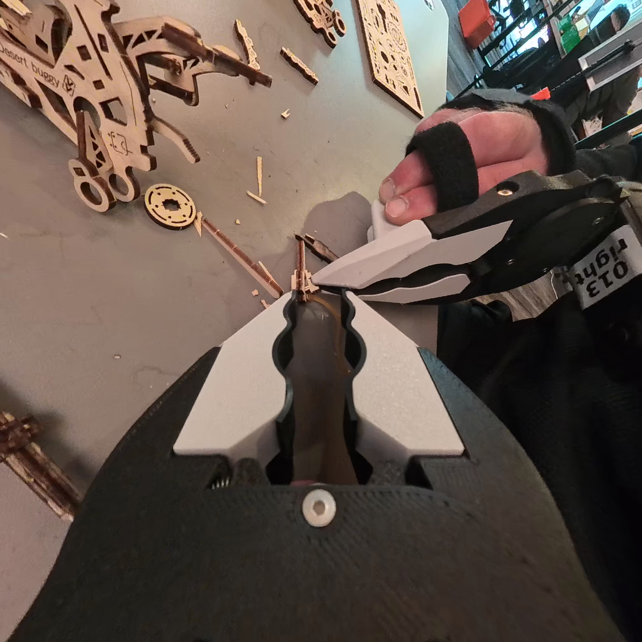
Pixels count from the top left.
Measured in 3D, the distance from pixel column 479, row 319 to the grey table at column 69, row 312 is 0.36 m.
Measured in 3D, the distance from pixel column 219, row 146 to pixel column 398, row 349 is 0.15 m.
Measured in 3D, the distance from pixel column 586, row 60 to pixel column 86, row 604 is 2.39 m.
Measured in 3D, the distance from pixel column 402, row 274 to pixel column 269, row 24 is 0.21 m.
The grey table at column 69, row 312 sits 0.10 m from the camera.
